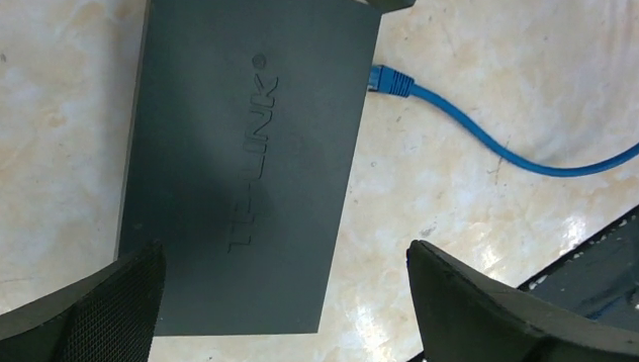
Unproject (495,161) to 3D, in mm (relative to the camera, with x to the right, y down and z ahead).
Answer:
(111, -12, 286)

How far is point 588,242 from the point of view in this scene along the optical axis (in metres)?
0.35

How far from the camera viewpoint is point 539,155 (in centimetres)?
30.3

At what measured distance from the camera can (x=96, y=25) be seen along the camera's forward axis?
17.3 cm

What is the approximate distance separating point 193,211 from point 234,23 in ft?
0.26

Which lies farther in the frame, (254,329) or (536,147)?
(536,147)

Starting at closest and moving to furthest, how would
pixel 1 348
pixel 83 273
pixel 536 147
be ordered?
pixel 1 348
pixel 83 273
pixel 536 147

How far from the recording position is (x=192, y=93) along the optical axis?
0.17m

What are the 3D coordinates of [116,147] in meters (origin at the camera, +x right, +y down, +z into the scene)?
(-0.088, -0.015, 0.184)

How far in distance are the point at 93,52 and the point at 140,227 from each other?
0.245 feet

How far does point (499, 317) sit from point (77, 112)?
6.75 inches

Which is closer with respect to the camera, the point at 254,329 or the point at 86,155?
the point at 86,155

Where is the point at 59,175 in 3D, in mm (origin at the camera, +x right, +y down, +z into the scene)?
(-110, -2, 176)

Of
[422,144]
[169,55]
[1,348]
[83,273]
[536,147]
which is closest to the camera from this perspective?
[1,348]

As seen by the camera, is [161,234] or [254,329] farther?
[254,329]

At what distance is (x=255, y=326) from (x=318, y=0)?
0.15 m

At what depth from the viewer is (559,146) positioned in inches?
12.19

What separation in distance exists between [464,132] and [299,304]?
0.473 feet

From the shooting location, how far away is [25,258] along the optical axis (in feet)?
0.57

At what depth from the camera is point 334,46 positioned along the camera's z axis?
0.20 metres

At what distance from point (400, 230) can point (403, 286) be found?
0.122ft

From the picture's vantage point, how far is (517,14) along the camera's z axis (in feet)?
0.89

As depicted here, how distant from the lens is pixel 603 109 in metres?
0.32
